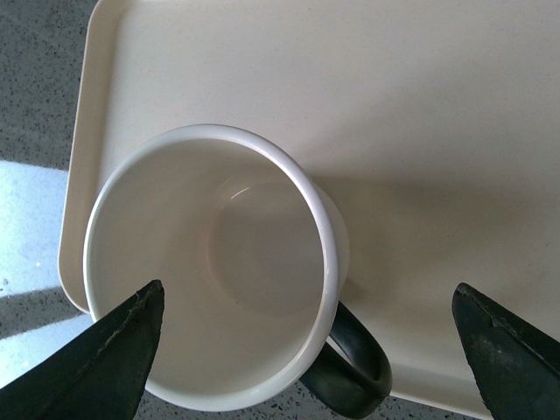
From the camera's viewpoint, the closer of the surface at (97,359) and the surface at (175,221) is the surface at (97,359).
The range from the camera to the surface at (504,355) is 3.1 inches.
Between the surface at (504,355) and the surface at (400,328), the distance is 3.9 inches.
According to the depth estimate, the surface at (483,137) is 6.7 inches from the camera.
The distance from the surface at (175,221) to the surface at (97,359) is 3.9 inches.
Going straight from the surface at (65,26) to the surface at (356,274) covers 10.8 inches.
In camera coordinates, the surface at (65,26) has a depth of 10.1 inches.
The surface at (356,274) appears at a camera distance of 7.2 inches.
